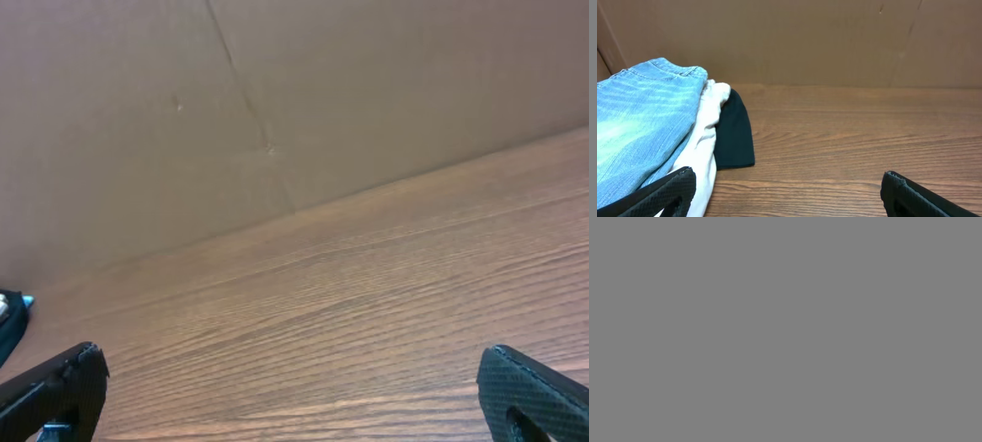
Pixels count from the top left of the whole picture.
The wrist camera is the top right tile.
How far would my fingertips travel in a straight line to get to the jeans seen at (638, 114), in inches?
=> 13.9 in
